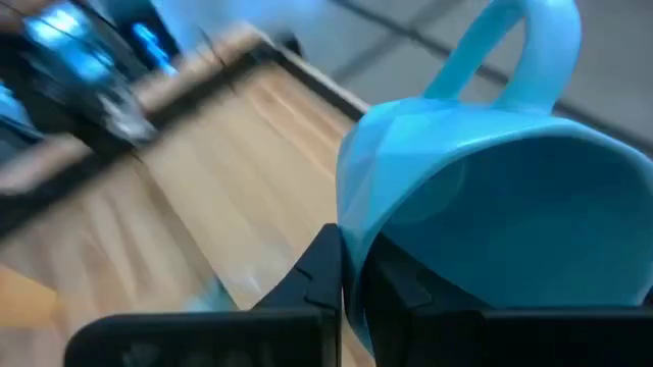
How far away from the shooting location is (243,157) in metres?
0.527

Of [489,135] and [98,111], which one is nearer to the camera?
[489,135]

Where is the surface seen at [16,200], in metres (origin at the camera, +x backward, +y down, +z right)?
(-0.560, 0.031, -0.525)

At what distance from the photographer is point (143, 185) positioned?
1.954ft

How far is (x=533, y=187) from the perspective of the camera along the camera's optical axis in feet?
0.383

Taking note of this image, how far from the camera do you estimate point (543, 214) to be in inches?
4.55

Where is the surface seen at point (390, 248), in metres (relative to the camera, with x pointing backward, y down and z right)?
(-0.087, 0.017, 0.017)

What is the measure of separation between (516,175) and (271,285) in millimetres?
342

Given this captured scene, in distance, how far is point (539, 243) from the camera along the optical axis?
0.383 ft

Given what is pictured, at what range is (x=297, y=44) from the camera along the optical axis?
2.338ft

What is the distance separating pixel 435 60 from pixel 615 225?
2.061 m

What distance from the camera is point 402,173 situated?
0.084m

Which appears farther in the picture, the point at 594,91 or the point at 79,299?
the point at 594,91

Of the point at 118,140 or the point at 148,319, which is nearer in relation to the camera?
the point at 148,319

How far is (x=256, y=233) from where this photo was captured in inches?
17.72

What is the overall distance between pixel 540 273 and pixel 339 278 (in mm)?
86

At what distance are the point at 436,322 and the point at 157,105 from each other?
75.7 centimetres

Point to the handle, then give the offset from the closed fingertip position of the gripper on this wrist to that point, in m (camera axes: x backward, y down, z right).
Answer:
[552,53], offset (0.027, -0.051, 0.047)
